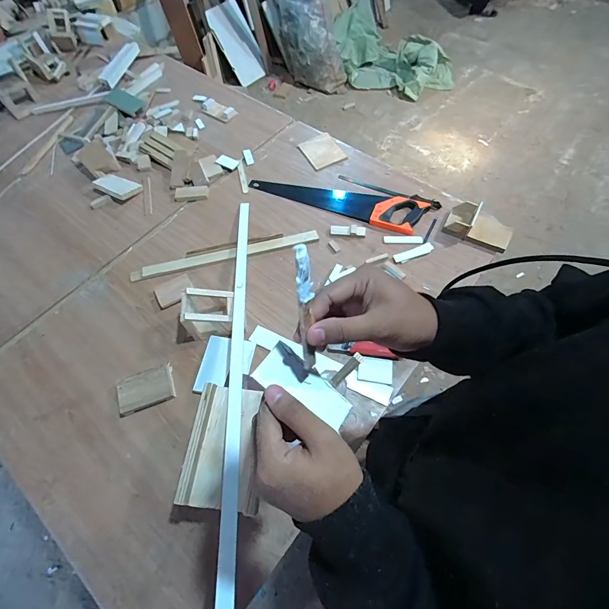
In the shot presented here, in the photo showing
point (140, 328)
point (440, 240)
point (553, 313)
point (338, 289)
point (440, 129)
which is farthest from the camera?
point (440, 129)

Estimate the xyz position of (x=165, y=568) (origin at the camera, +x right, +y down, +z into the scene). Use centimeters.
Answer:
(-24.7, 47.0, 59.3)

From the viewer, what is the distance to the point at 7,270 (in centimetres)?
92.6

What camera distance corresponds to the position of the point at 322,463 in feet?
0.803

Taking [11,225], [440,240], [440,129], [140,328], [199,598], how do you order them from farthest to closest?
[440,129], [11,225], [440,240], [140,328], [199,598]

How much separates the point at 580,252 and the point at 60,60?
2682 millimetres

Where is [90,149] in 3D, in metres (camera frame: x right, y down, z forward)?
(-0.692, -0.501, 1.078)

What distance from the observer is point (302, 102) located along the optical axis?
2522 mm

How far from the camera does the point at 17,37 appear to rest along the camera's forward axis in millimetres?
1422

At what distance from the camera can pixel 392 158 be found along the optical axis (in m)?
2.136

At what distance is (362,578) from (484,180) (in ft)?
7.592

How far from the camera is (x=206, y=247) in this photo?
0.903 meters

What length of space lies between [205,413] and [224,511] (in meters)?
0.158

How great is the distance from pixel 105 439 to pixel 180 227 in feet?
1.906

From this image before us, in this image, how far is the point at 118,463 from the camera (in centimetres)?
67.4

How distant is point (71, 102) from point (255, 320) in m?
1.237

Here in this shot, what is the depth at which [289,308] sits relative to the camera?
0.832 meters

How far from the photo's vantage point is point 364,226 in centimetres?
92.1

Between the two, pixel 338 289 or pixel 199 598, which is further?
pixel 199 598

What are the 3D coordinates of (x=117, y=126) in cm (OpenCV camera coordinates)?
(-66.7, -63.6, 118.6)

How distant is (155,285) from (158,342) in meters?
0.163

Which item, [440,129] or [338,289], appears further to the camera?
[440,129]

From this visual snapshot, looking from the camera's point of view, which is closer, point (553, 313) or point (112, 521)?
point (553, 313)
